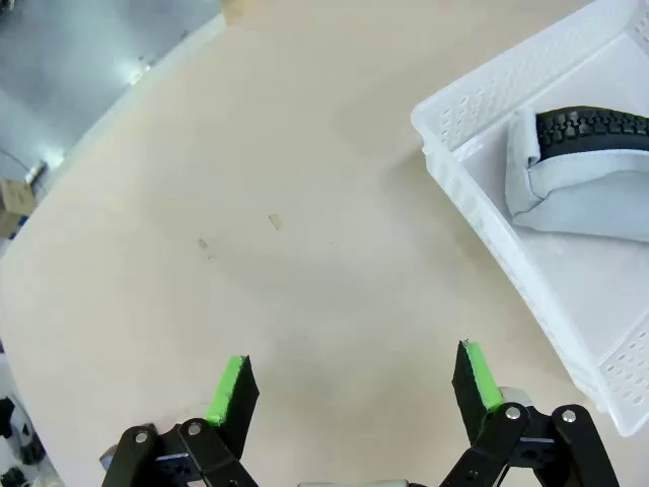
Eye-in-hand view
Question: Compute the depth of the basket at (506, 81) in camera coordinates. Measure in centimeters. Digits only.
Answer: 19.3

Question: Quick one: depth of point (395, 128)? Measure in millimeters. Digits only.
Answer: 252

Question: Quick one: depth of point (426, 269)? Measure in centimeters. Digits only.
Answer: 23.9

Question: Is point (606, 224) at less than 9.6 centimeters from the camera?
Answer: no

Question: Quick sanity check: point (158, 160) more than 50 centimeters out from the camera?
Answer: no

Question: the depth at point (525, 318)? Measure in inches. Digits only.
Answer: 8.8

